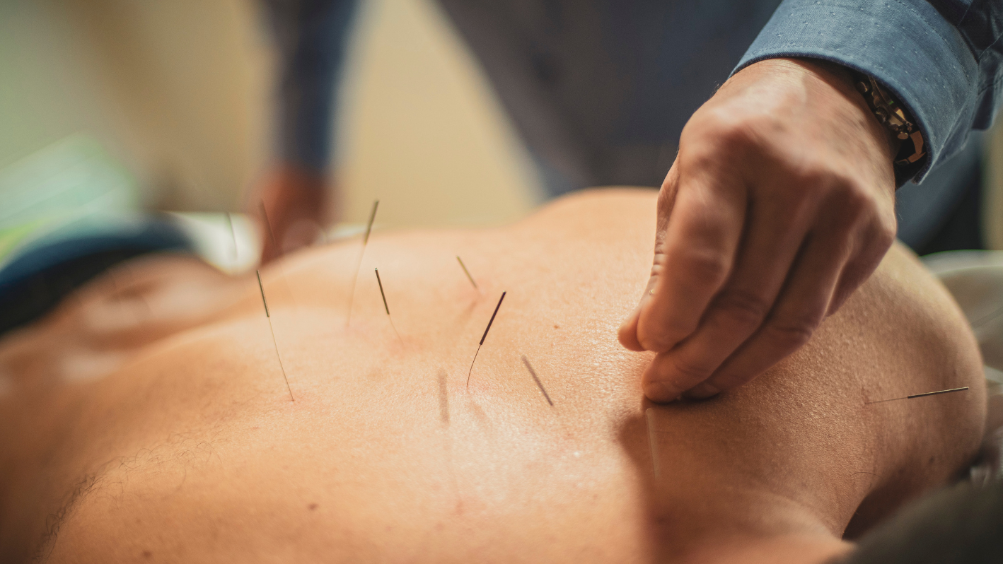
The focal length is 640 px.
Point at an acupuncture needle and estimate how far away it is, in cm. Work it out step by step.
Location: (273, 336)
Opposite edges: (256, 271), (292, 401)
Span in the image = √((292 - 256)² + (401 - 271)²) = 135 px
Actual span ≈ 5.2 cm
Distance from the camera = focal length × actual span / span in the image = 640 × 5.2 / 135 = 24.7 cm
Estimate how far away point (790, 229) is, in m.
0.159
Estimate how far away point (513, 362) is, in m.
0.217
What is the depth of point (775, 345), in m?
0.175
